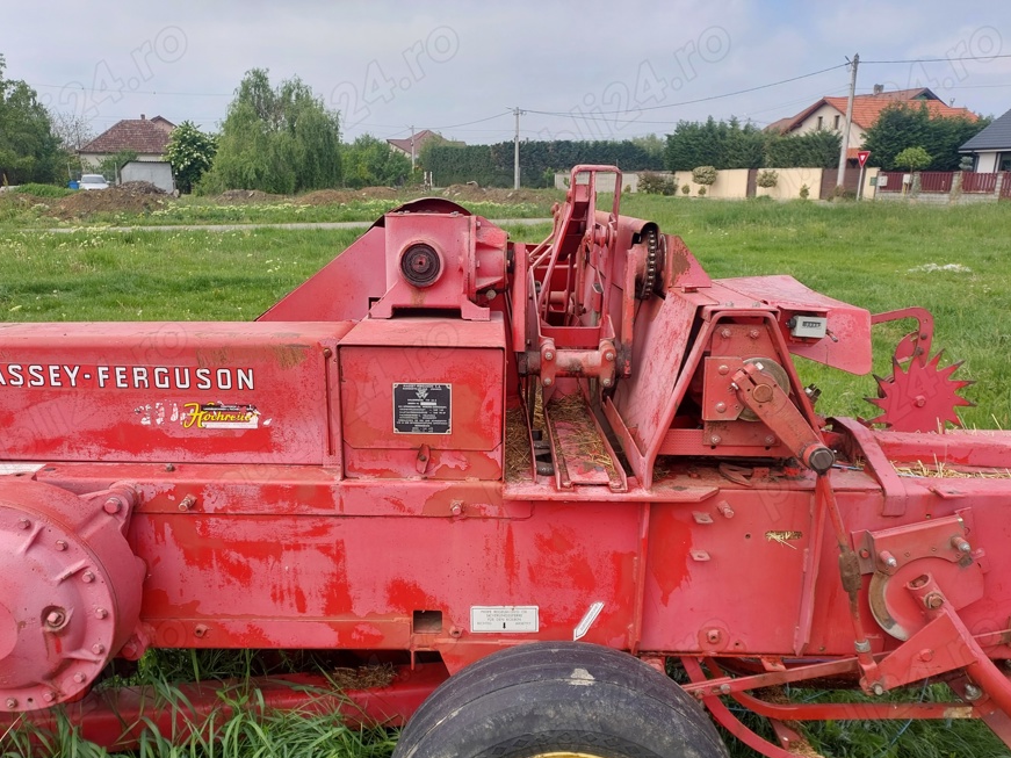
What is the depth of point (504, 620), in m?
1.86
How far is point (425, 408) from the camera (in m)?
1.78
